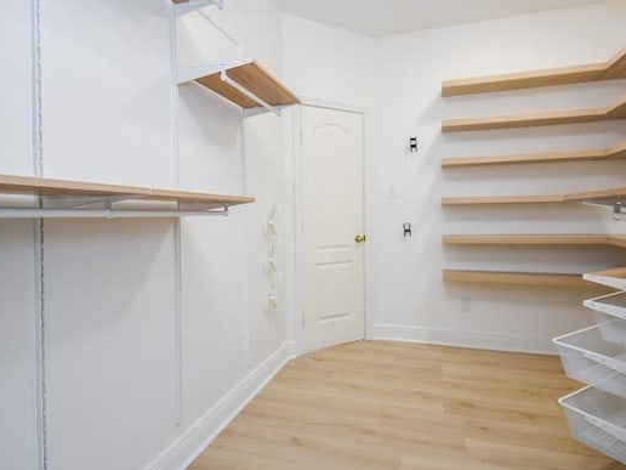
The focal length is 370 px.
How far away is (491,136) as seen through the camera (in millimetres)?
3208

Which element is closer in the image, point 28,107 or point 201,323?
point 28,107

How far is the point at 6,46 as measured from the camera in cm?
102

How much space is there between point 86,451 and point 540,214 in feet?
11.2

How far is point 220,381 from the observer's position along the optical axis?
2143 mm

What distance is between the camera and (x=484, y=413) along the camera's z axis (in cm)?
223

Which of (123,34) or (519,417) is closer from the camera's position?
(123,34)

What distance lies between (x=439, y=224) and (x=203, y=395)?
245cm

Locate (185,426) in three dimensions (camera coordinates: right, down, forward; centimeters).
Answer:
(-62, 94, 182)

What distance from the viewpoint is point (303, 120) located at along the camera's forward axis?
10.5ft

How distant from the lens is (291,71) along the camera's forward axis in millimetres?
3137

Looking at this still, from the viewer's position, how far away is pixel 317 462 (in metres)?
1.83

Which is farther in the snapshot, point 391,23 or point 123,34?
point 391,23

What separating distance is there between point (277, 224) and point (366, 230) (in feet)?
3.17

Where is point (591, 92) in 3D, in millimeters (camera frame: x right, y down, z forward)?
(2276, -1161, 2959)

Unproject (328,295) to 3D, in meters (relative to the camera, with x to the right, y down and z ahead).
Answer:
(0.14, 0.55, 3.38)

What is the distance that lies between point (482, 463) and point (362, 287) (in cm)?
189

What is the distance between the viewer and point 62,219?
3.95ft

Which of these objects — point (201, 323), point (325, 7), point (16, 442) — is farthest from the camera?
point (325, 7)

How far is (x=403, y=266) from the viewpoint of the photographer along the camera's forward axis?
3.51 m

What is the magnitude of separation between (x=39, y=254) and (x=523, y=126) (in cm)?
344

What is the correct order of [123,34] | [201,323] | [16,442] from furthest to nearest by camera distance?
[201,323], [123,34], [16,442]

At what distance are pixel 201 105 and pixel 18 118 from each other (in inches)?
38.4
